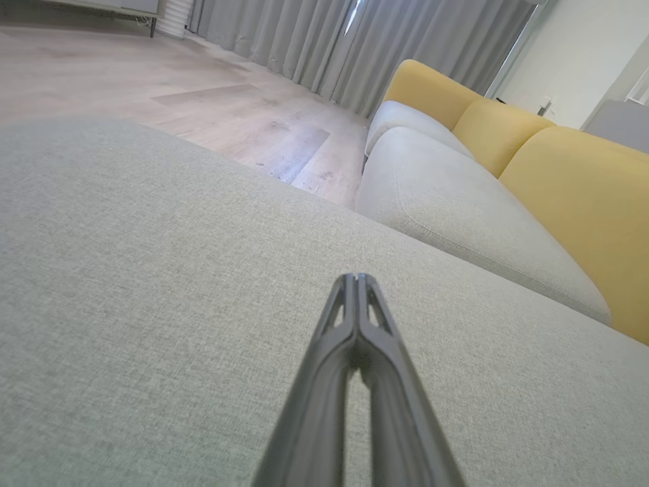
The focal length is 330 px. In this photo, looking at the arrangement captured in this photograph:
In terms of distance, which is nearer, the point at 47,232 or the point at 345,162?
the point at 47,232

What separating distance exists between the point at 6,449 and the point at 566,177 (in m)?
1.375

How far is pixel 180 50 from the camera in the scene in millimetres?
2492

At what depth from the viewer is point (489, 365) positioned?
0.248 metres

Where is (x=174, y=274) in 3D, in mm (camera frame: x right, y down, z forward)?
(-93, 20, 215)

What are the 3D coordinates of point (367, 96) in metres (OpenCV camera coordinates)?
(0.437, -1.484, 3.375)

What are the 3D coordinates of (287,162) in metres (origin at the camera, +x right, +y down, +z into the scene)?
(-0.164, -0.365, 1.538)

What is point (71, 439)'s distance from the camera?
130mm

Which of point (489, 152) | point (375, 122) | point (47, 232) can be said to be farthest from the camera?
point (375, 122)

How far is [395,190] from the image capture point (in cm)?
73.5

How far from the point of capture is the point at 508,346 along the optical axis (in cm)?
28.0

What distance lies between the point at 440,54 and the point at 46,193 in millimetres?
3612

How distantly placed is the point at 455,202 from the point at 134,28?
109.82 inches

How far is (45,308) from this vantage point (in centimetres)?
16.9

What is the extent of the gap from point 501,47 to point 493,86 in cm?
35.8

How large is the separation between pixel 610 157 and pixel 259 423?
1254 millimetres

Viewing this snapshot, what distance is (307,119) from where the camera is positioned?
7.762 feet

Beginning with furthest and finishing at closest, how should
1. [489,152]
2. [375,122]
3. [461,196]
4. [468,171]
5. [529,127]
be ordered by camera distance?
1. [375,122]
2. [489,152]
3. [529,127]
4. [468,171]
5. [461,196]

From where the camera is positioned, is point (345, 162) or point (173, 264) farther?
point (345, 162)

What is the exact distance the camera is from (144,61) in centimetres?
189.8

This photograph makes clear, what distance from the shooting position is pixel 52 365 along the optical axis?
149 millimetres

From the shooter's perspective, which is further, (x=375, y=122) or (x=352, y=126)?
(x=352, y=126)

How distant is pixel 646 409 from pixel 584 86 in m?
2.031
